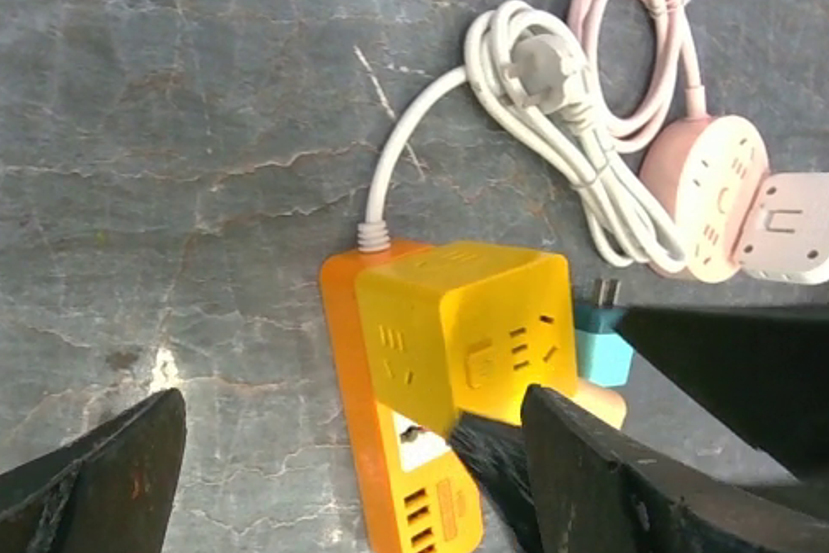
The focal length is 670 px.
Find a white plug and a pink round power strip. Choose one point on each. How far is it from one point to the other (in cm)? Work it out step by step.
White plug: pixel (802, 222), depth ≈ 38.8 cm
Pink round power strip: pixel (708, 164), depth ≈ 38.6 cm
Offset in the image plane ≈ 6.6 cm
Depth offset = 38.8 − 38.6 = 0.2 cm
Distance = √(offset in the image plane² + depth offset²) = √(6.6² + 0.2²) = 6.6 cm
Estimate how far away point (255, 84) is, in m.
0.264
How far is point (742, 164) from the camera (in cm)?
40.4
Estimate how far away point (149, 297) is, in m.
0.257
